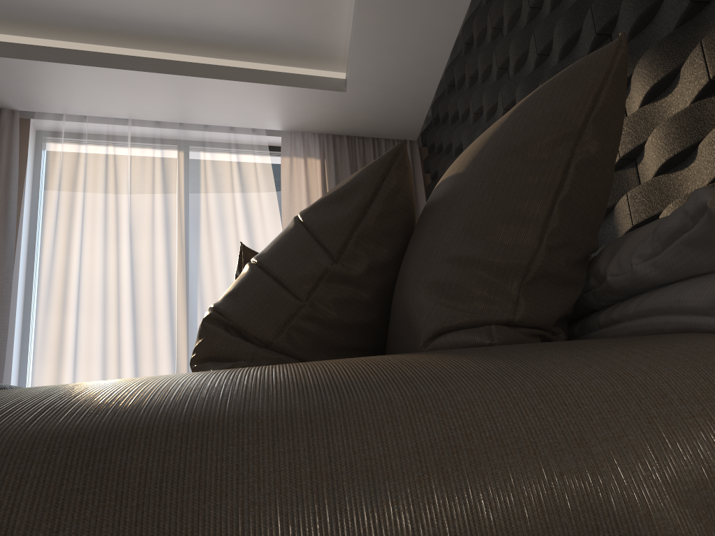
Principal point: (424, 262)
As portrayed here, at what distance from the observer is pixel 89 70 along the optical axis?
3.24 m

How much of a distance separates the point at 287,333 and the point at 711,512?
770mm

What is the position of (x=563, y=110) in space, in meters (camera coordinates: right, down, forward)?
(0.21, -0.23, 0.95)

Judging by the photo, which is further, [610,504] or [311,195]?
[311,195]

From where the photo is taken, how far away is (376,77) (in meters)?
3.56

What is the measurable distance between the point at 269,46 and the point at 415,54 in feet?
2.77

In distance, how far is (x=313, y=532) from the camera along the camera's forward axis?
373 mm

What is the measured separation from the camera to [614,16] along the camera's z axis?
1.73 meters

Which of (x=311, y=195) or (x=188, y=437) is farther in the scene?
(x=311, y=195)

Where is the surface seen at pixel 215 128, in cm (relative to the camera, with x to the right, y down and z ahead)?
(-135, -86, 395)

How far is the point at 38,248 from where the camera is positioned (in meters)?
3.42

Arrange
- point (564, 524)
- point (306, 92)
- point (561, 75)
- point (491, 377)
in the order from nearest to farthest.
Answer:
point (564, 524) → point (491, 377) → point (561, 75) → point (306, 92)

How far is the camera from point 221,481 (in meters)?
0.39

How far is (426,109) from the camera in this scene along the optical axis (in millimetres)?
3981

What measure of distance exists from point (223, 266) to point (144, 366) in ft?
2.38

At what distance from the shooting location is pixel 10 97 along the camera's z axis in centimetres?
341

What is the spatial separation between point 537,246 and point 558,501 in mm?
539

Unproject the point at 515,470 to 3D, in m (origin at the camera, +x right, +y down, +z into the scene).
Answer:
(0.06, 0.14, 0.41)

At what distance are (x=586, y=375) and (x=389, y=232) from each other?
0.64m

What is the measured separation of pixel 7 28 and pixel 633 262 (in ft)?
11.6

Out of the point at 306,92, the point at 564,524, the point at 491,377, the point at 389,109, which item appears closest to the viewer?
the point at 564,524

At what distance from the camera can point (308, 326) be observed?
1054 millimetres

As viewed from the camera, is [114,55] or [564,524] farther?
[114,55]
